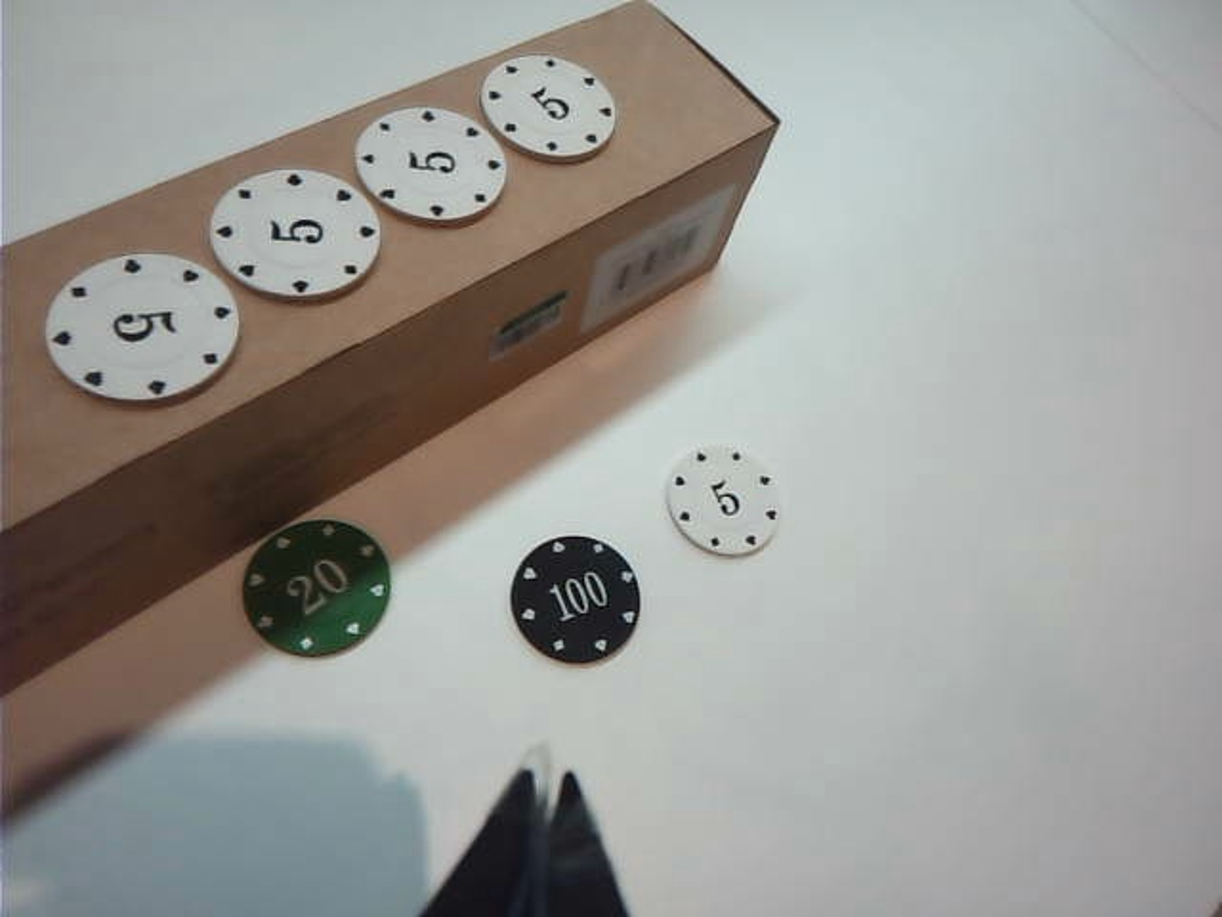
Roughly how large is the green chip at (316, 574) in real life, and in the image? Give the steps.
Physical size ~ 3.8 cm
Edge pixels: (316, 520), (316, 656)
Apparent size = 656 - 520 = 136 px
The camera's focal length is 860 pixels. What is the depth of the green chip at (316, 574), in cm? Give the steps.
Depth = focal length * physical size / apparent size = 860 * 3.8 / 136 = 24.0 cm
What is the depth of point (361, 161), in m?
0.22
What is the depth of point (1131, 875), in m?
0.26
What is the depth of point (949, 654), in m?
0.28
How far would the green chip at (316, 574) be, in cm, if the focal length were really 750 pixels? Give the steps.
Depth = focal length * physical size / apparent size = 750 * 3.8 / 136 = 21.0 cm
